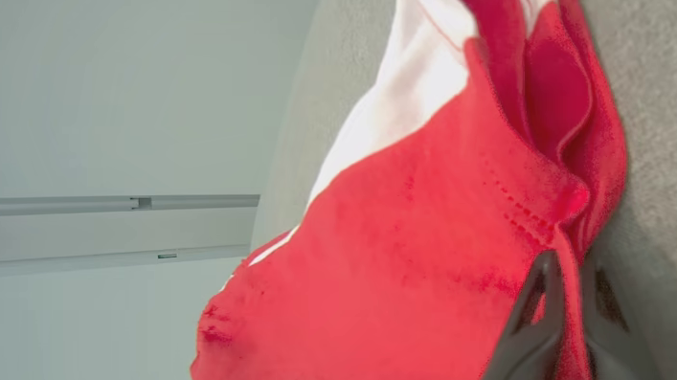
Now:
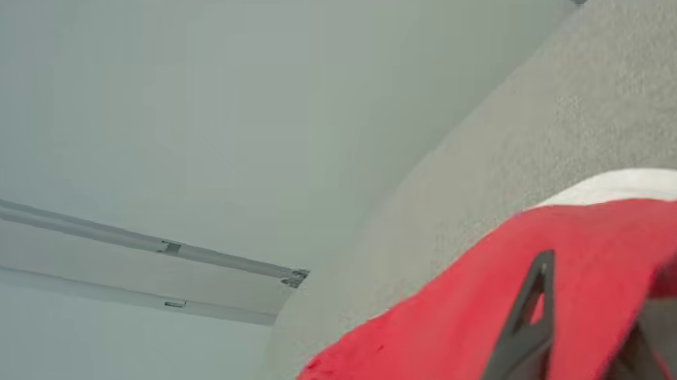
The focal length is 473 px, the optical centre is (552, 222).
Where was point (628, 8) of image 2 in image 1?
out of view
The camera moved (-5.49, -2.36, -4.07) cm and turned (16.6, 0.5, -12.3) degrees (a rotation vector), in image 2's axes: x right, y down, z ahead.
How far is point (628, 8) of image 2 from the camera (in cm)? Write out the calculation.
Match in image 1: out of view, so can't triangulate
Estimated depth ≈ 22.3 cm
